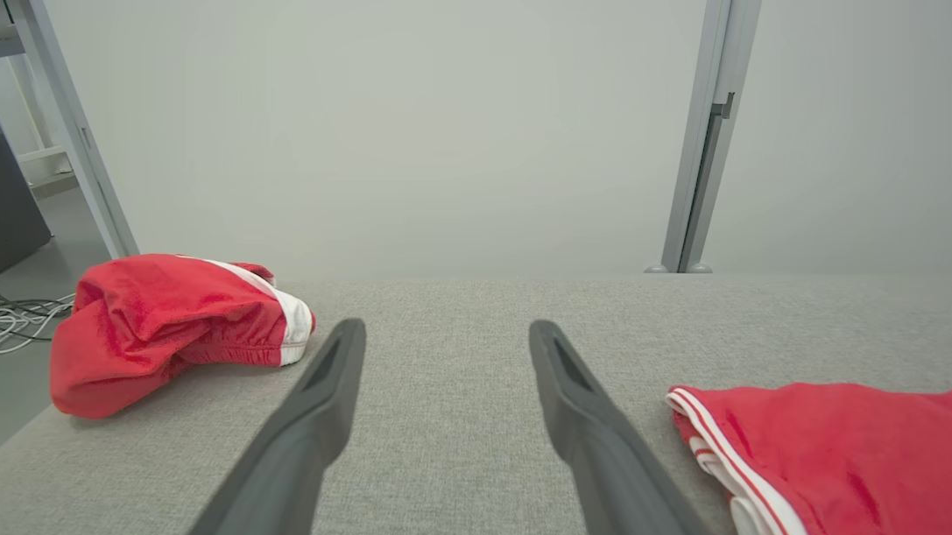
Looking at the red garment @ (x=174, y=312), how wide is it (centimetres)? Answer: 8.4
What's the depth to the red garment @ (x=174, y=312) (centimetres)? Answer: 26.2
